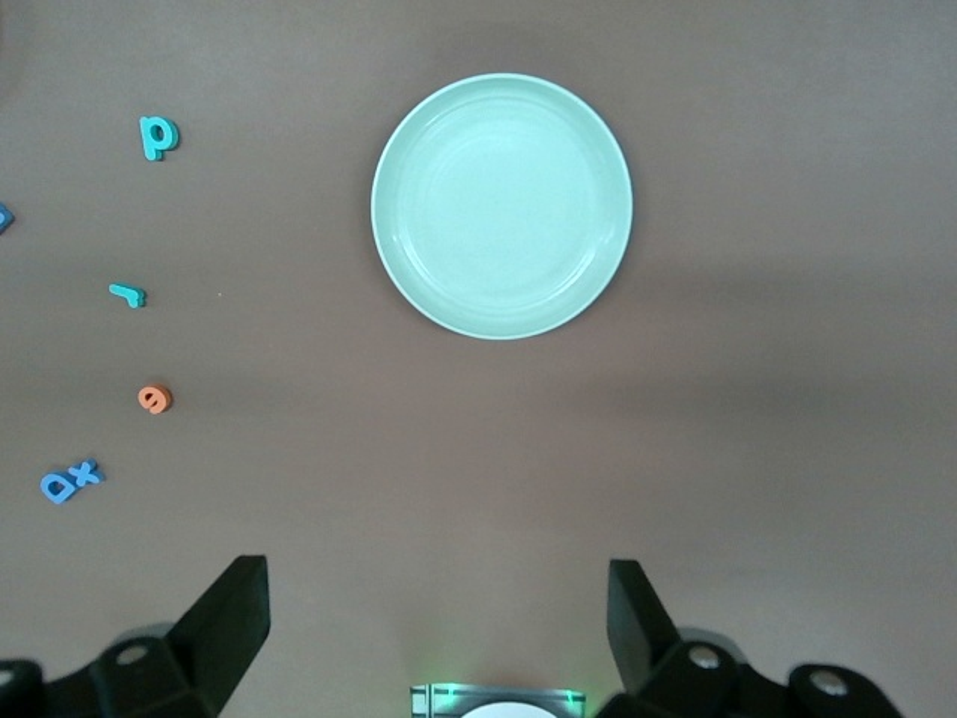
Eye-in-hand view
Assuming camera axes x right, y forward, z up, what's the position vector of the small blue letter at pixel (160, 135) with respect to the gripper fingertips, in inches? (-9.6, 11.4, 9.4)
